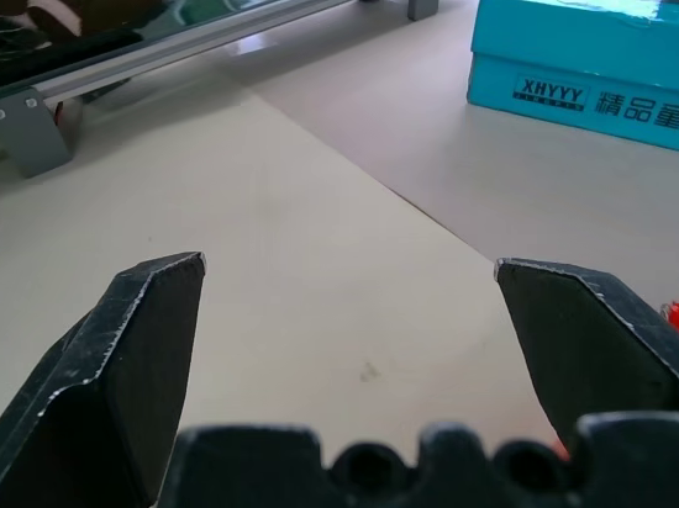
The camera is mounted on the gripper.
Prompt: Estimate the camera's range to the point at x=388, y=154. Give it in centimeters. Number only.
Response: 37.8

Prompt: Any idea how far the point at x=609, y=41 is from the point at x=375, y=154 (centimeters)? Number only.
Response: 18.1

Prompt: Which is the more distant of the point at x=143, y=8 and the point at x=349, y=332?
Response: point at x=143, y=8

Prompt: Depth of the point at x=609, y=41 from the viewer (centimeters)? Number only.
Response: 34.7

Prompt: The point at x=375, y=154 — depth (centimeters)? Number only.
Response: 37.8

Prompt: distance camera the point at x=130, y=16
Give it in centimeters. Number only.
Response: 37.4

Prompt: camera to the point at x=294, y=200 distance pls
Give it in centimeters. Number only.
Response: 33.6

